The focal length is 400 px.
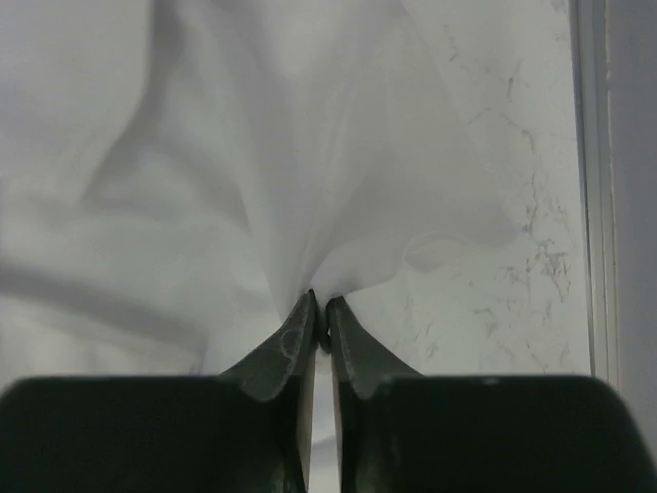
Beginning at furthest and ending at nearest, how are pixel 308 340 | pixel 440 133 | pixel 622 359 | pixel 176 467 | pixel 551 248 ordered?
pixel 622 359
pixel 551 248
pixel 440 133
pixel 308 340
pixel 176 467

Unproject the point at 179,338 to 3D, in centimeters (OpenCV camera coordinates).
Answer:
(-7.7, 4.7, 20.8)

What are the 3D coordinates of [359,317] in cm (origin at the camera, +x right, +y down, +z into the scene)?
(1.9, 3.9, 22.5)

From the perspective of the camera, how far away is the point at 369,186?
0.21 m

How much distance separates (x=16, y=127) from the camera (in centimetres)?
18.3

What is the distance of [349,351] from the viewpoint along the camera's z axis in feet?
0.30

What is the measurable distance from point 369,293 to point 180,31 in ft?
0.54

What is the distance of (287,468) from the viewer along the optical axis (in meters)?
0.06

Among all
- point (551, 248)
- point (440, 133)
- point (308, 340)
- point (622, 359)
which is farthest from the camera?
point (622, 359)

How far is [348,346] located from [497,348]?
0.607ft

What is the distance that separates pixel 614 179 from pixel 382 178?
15.5cm

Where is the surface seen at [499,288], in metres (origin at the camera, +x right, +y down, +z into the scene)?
(0.104, 0.024, 0.240)

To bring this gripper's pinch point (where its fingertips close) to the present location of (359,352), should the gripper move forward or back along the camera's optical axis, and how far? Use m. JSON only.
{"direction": "back", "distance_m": 0.059}

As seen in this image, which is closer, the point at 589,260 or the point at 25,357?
the point at 25,357

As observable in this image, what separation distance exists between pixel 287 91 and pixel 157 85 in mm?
63

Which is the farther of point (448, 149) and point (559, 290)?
point (559, 290)

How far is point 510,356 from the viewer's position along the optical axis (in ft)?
0.81

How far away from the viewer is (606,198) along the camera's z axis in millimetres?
250

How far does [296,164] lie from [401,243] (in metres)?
0.07

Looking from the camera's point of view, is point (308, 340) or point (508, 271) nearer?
point (308, 340)

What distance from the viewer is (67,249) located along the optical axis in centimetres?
19.3

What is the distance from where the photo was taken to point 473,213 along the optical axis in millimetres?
231

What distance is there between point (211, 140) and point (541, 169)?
0.19 meters

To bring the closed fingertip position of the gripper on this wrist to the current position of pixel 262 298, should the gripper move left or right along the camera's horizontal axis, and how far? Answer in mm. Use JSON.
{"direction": "left", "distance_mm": 32}

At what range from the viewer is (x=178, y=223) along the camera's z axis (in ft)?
0.66

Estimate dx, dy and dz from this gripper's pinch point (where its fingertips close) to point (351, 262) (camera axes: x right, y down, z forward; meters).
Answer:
(0.015, -0.013, 0.066)

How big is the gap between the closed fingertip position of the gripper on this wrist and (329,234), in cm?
6.5
